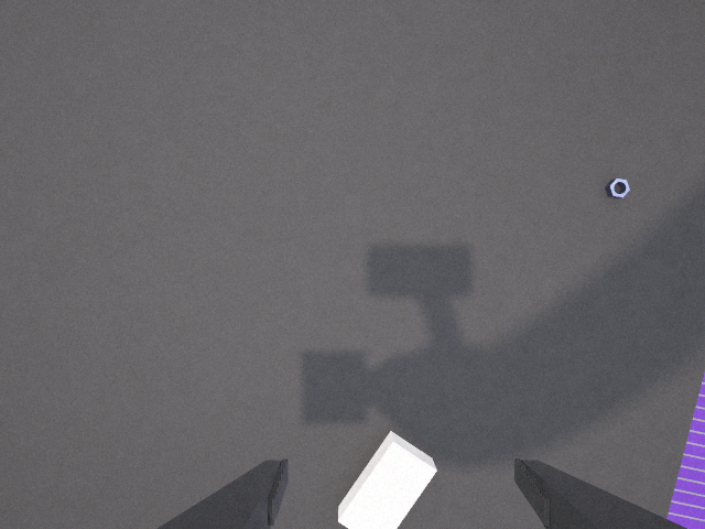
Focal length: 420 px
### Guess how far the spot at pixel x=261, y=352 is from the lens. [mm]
~237 millimetres.

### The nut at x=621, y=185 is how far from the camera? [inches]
~9.1 inches.

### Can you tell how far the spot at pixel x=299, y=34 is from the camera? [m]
~0.230 metres.

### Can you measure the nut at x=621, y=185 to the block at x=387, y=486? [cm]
~20.8 centimetres.

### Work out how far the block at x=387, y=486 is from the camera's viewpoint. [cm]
~22.6 centimetres.

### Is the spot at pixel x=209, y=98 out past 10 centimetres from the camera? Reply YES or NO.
YES.

